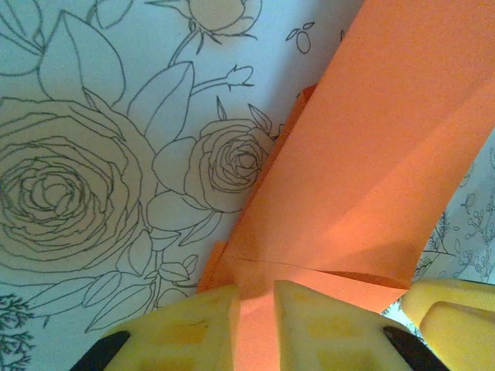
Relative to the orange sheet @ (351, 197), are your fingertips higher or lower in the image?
lower
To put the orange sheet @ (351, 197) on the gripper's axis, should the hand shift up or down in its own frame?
up
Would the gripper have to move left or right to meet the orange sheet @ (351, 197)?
right
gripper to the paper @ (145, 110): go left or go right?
left
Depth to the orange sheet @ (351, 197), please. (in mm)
approximately 101 mm
